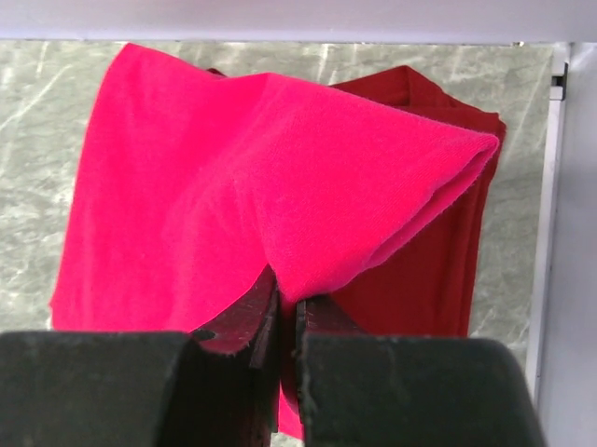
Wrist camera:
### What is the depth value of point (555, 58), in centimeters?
Point (555, 58) sits about 26.8 cm away.

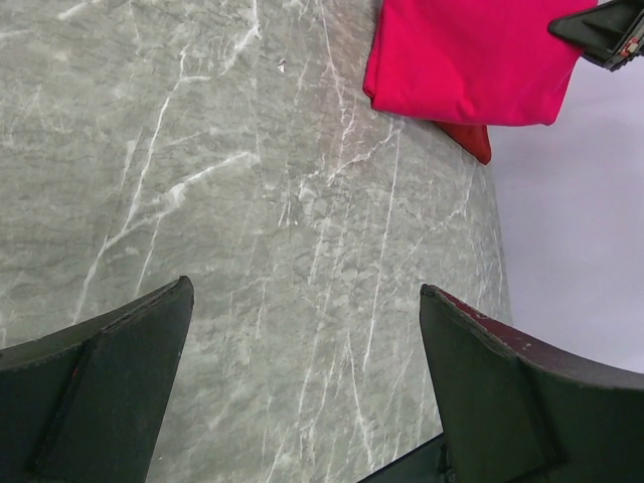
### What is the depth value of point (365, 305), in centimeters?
Point (365, 305) sits about 43.9 cm away.

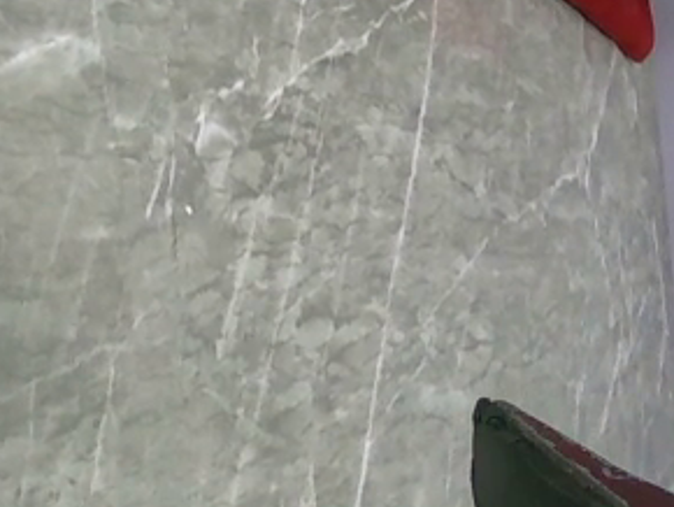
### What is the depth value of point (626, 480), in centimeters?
Point (626, 480) sits about 10.7 cm away.

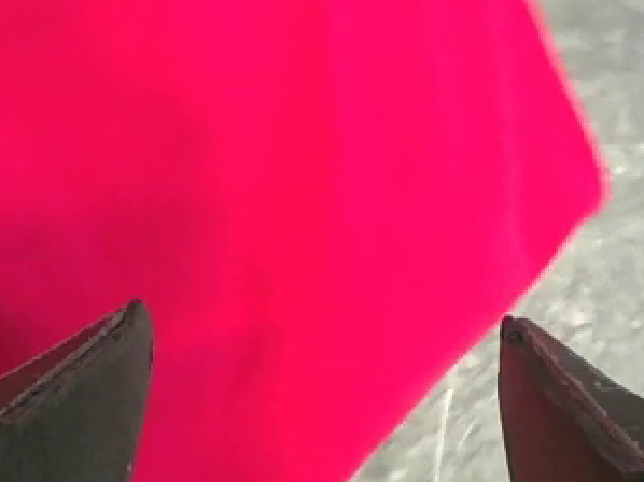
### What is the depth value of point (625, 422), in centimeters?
Point (625, 422) sits about 9.4 cm away.

